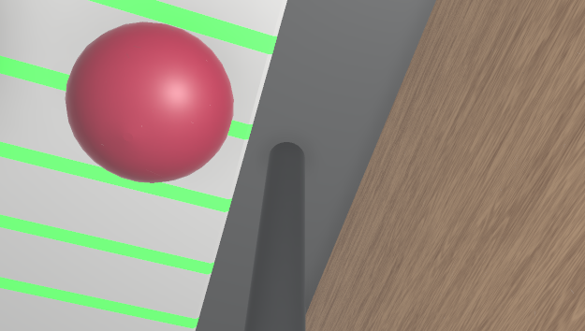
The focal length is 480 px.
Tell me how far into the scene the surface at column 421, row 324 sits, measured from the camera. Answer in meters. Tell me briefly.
About 0.695 metres from the camera.

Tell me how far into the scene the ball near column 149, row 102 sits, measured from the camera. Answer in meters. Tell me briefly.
About 0.173 metres from the camera.

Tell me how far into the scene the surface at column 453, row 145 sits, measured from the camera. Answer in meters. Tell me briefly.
About 0.745 metres from the camera.

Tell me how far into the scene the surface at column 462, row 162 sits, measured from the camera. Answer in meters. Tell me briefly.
About 0.699 metres from the camera.

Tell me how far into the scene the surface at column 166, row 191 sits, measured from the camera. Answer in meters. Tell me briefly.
About 0.265 metres from the camera.

